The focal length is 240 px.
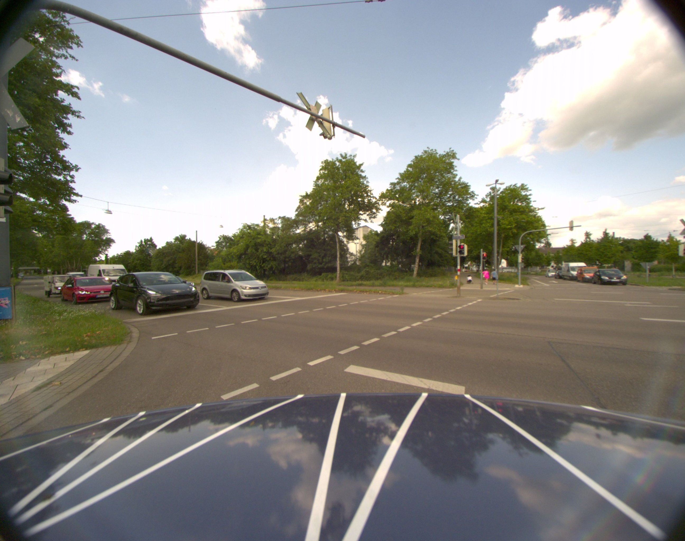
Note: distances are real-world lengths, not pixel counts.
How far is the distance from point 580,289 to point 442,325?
19.9 m

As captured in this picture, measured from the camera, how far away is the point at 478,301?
11836 millimetres

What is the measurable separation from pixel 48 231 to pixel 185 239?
123ft

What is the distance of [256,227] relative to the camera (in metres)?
35.3

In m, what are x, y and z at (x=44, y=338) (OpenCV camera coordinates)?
(-6.91, 1.50, 5.55)

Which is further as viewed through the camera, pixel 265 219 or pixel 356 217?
pixel 265 219

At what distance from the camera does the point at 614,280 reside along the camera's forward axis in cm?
2275

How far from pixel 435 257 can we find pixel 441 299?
2642 cm

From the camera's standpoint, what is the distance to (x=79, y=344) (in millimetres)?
5459

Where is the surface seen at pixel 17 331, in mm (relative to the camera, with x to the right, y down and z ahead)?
(-8255, 1482, 6074)

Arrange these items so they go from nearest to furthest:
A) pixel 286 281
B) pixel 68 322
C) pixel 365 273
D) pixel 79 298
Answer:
pixel 68 322 < pixel 79 298 < pixel 365 273 < pixel 286 281

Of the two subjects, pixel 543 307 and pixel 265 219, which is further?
pixel 265 219

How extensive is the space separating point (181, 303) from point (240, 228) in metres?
31.3

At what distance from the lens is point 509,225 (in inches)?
1226

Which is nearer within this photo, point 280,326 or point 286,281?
point 280,326

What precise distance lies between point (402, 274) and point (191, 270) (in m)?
52.0

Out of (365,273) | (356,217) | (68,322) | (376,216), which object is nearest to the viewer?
(68,322)

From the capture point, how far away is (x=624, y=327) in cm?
640

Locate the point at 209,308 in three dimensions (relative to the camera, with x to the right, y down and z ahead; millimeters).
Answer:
(-6081, 1615, 10862)

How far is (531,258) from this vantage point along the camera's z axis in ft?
211

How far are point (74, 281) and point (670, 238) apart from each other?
6721 cm

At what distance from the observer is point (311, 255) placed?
3575 cm

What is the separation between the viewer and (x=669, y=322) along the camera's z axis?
6.97m
